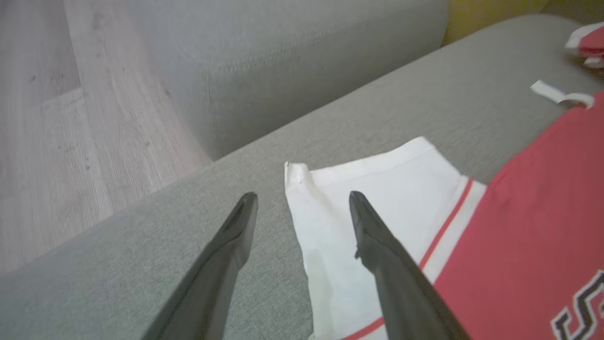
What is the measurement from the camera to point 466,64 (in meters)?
0.277

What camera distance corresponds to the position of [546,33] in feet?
1.058

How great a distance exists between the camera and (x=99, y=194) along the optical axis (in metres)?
0.559

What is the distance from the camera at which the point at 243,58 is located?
31.3 centimetres

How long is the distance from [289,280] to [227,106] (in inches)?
10.66

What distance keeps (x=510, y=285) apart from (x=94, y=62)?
3.812 feet

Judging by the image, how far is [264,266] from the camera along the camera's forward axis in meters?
0.156

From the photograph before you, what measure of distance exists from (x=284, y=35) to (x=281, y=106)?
99 millimetres

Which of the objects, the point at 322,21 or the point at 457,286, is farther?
the point at 322,21

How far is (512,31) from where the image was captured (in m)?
0.327

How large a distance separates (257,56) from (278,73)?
0.036 meters

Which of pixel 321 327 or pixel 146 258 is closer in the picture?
pixel 321 327

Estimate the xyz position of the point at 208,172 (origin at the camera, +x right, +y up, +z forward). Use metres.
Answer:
(-0.083, 0.007, 0.207)

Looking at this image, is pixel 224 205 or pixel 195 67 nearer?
pixel 224 205

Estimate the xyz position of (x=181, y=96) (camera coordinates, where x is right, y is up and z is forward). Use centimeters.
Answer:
(-19.2, 13.4, 36.5)

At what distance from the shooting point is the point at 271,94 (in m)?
0.343

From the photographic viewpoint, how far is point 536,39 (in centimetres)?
30.8
